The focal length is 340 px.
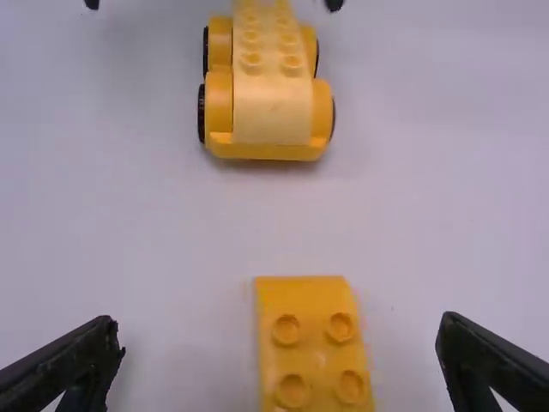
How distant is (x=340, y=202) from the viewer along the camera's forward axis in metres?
0.156

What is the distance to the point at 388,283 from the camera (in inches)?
5.39

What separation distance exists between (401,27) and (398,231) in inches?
7.41

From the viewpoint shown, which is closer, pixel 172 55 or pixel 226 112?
pixel 226 112

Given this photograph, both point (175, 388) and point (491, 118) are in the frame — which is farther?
point (491, 118)

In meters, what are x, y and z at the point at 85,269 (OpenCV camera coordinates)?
(-0.071, 0.022, 0.124)

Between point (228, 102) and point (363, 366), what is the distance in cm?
10.5

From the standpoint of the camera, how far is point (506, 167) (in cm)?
18.5

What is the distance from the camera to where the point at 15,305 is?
114 millimetres

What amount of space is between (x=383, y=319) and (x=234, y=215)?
73 mm

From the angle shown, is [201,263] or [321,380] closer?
[321,380]

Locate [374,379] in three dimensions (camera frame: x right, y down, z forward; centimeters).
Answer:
(3.4, 5.9, 11.6)

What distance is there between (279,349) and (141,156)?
0.109m

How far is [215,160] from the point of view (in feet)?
0.526

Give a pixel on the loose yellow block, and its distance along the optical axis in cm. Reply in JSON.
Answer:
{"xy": [313, 344], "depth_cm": 9.8}

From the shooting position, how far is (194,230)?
0.139 meters

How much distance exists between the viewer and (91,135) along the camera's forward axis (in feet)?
0.522

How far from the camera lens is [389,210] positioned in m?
0.158
